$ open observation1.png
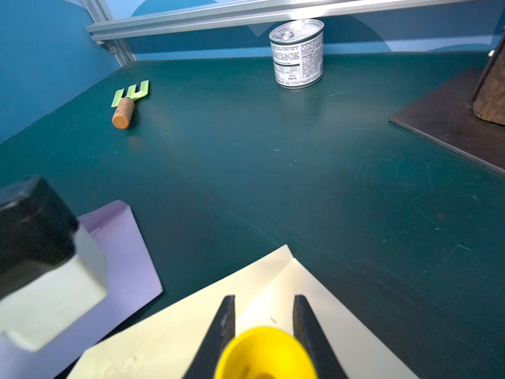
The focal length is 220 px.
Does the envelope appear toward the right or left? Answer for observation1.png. left
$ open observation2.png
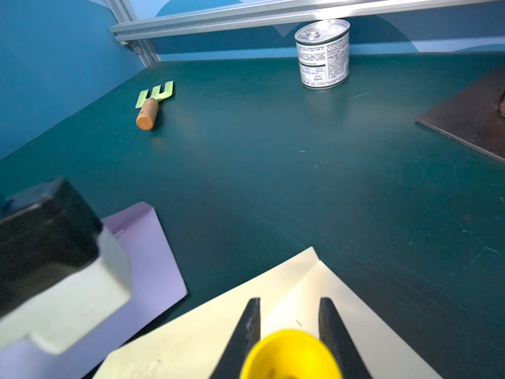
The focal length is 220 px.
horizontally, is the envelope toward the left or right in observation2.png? left
